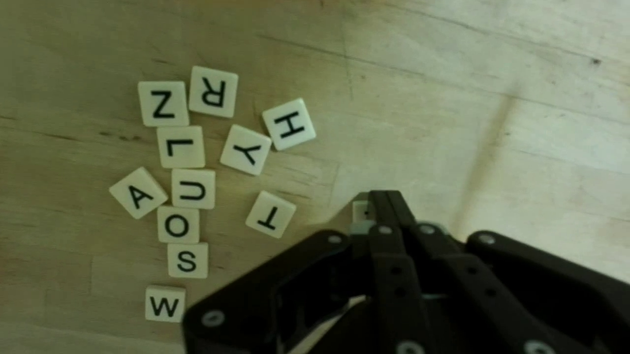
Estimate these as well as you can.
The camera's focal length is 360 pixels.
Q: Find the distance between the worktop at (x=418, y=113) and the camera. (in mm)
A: around 163 millimeters
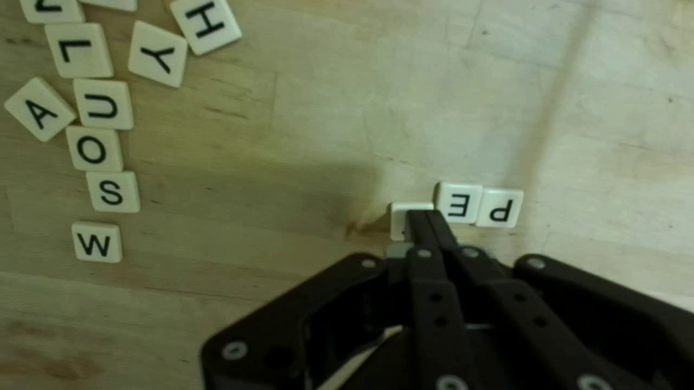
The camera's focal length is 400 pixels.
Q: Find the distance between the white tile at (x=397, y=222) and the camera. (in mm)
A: around 183 millimeters
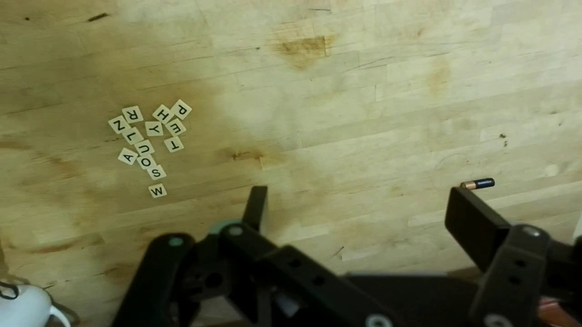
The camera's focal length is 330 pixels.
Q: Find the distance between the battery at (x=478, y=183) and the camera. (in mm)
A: around 528 millimeters
